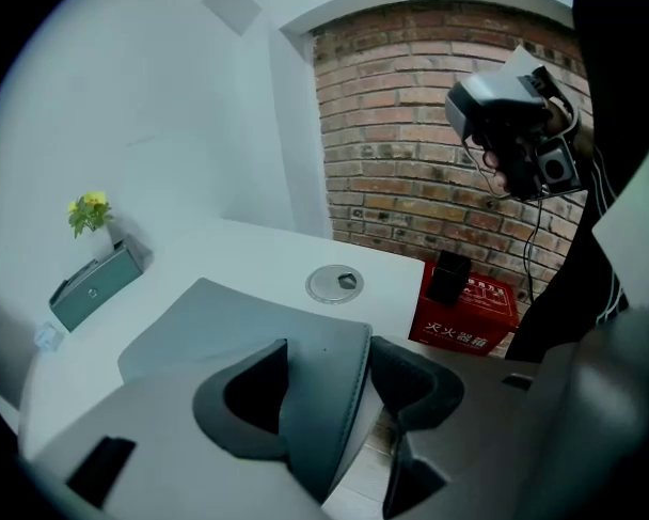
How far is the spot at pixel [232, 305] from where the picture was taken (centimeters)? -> The spot at pixel [232, 305] sits about 14.6 cm away.
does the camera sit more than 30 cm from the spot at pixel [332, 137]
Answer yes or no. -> yes
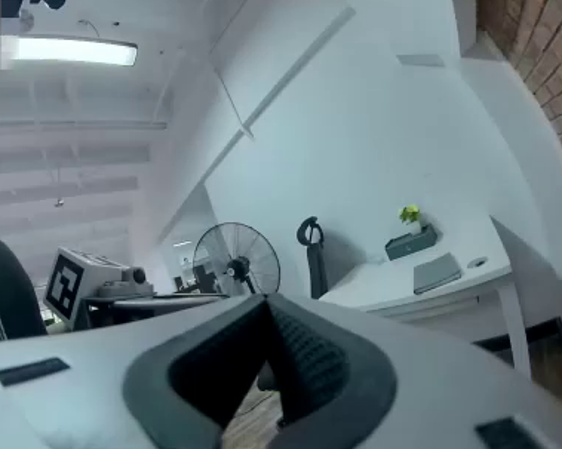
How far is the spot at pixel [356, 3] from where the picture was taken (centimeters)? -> The spot at pixel [356, 3] sits about 83.9 cm away.
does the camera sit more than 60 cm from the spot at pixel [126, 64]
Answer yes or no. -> yes
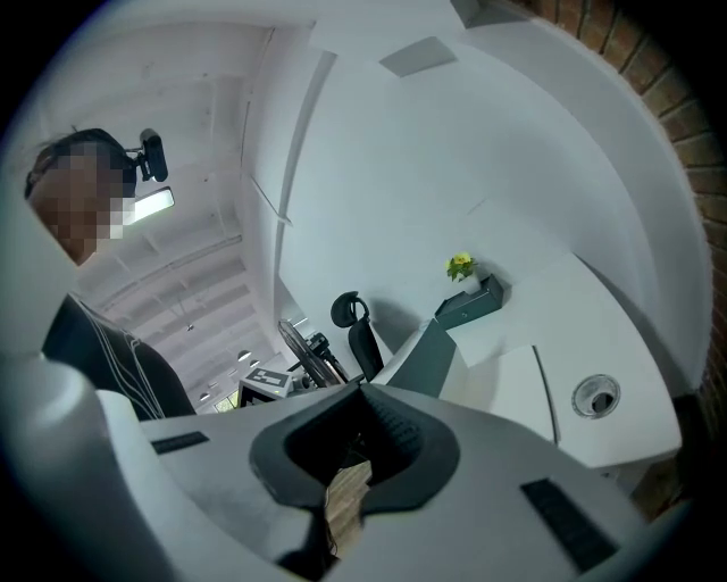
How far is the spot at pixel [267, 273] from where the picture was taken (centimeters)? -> The spot at pixel [267, 273] sits about 217.0 cm away.
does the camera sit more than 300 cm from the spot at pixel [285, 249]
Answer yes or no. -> no
